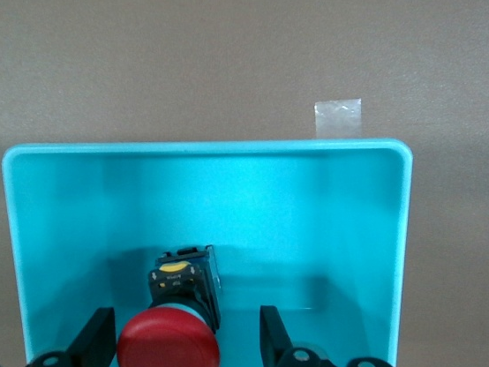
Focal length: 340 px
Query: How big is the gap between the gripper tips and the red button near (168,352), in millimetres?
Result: 46
